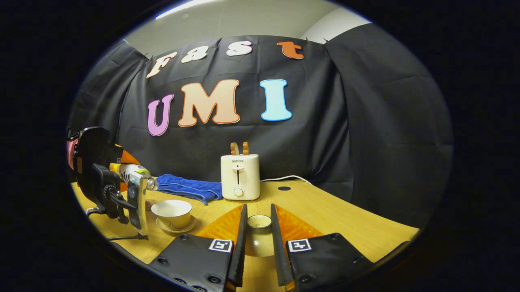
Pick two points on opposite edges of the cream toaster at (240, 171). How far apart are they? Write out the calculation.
Physical size ≈ 13.5 cm
Edges: (220, 171), (259, 171)
Size in pixels = 259 - 220 = 39 px
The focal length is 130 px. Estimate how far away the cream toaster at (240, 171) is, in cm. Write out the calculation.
Distance = focal length · physical size / size in pixels = 130 · 13.5 / 39 = 45.0 cm
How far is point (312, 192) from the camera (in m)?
0.483
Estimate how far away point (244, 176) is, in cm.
42.1
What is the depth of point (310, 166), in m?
0.717
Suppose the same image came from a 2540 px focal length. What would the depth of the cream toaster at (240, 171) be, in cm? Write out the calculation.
Distance = focal length · physical size / size in pixels = 2540 · 13.5 / 39 = 879.2 cm
